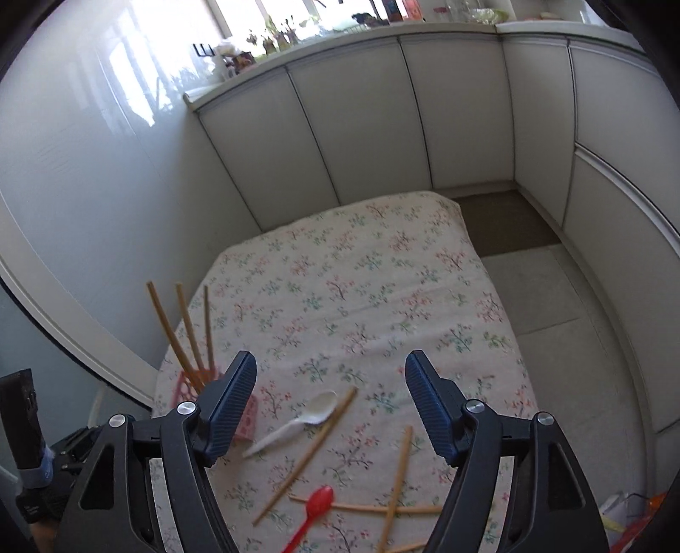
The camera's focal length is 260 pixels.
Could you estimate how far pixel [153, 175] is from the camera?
about 23.4 in
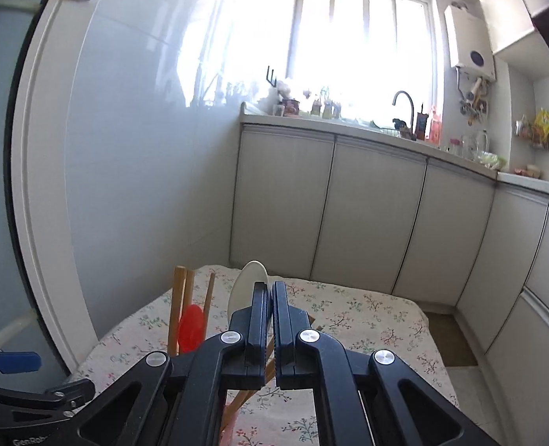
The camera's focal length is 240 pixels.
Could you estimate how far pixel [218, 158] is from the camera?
about 33.9 in
